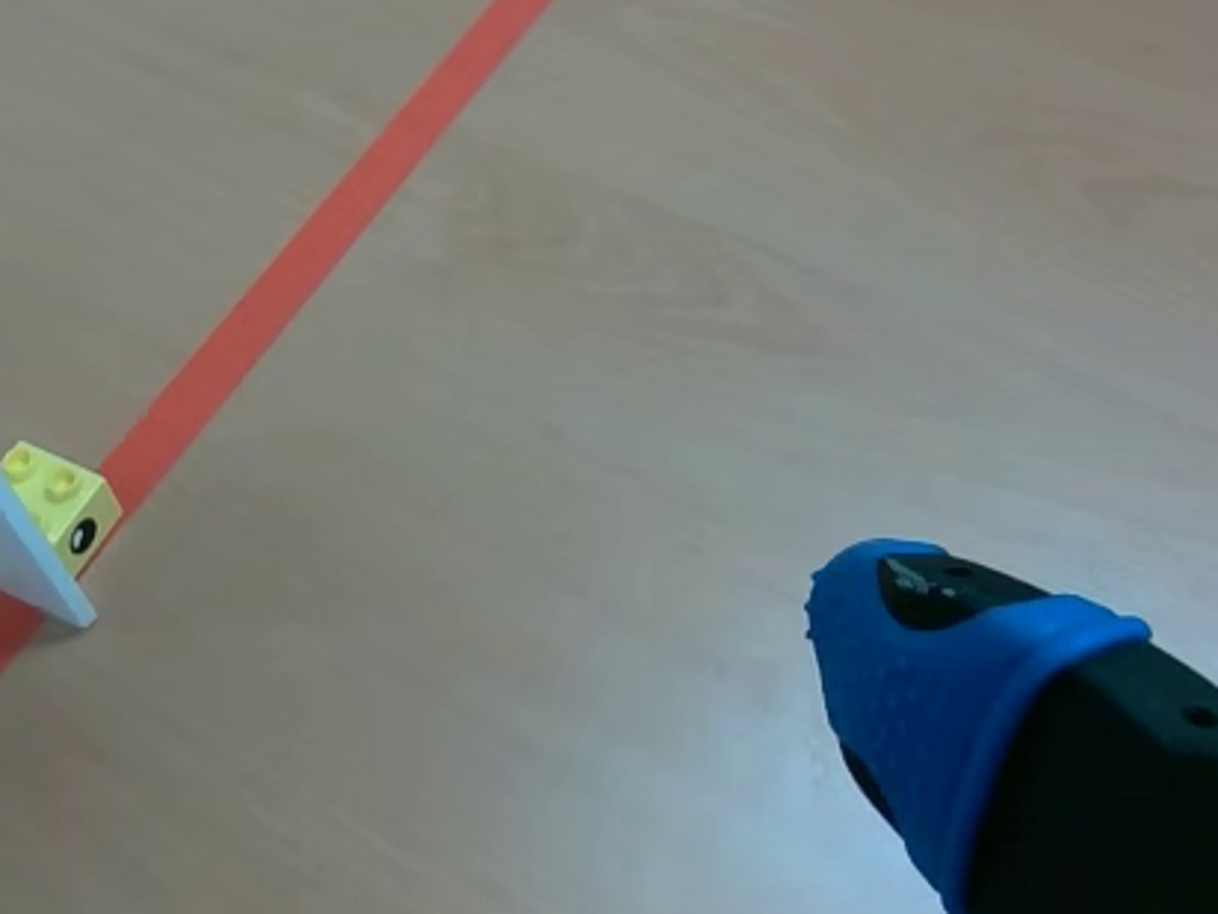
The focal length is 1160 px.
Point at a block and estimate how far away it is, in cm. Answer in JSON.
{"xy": [66, 498], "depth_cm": 33.1}
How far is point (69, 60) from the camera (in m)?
0.449
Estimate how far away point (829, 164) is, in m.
0.404
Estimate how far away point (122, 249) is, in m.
0.402
